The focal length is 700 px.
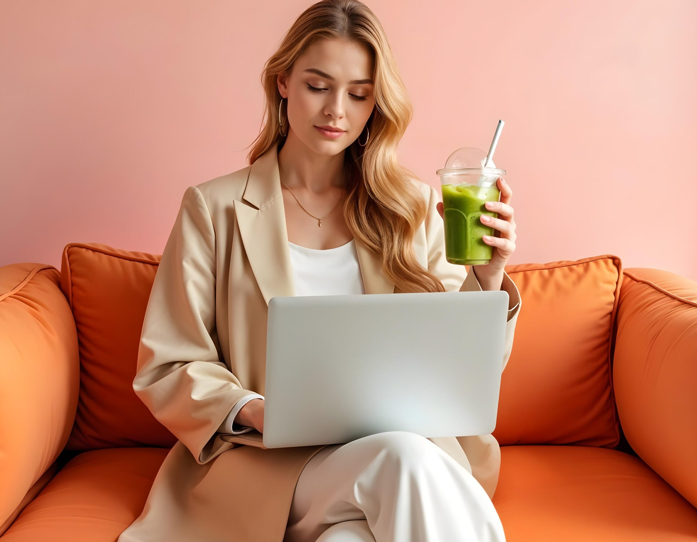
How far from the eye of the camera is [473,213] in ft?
4.28

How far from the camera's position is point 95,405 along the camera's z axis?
180 centimetres

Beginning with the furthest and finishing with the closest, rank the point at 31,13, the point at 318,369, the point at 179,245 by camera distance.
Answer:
1. the point at 31,13
2. the point at 179,245
3. the point at 318,369

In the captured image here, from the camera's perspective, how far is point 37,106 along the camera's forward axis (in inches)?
79.6

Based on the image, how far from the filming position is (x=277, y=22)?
208 cm

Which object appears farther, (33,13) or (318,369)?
(33,13)

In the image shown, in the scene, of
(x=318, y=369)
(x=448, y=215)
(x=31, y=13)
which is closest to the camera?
(x=318, y=369)

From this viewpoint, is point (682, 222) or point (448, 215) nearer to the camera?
point (448, 215)

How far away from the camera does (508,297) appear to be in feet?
3.64

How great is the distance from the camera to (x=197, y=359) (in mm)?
1506

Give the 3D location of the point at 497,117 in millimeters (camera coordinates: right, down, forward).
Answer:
(463, -478, 2179)

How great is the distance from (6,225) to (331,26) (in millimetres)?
1163

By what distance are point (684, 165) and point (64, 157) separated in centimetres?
190

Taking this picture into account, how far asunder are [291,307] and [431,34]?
1.38m

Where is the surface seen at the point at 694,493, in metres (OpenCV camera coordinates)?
(0.69, 0.44, 1.39)

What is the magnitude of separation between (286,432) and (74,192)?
1273mm

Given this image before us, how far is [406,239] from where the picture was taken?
1689 mm

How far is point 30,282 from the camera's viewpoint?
1.72 meters

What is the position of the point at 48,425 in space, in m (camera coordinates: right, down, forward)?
(-0.64, 0.33, 1.48)

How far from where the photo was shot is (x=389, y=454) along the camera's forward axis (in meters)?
1.10

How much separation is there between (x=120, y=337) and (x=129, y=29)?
2.96 feet

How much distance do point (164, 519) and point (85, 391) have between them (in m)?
0.57

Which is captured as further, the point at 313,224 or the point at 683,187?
the point at 683,187
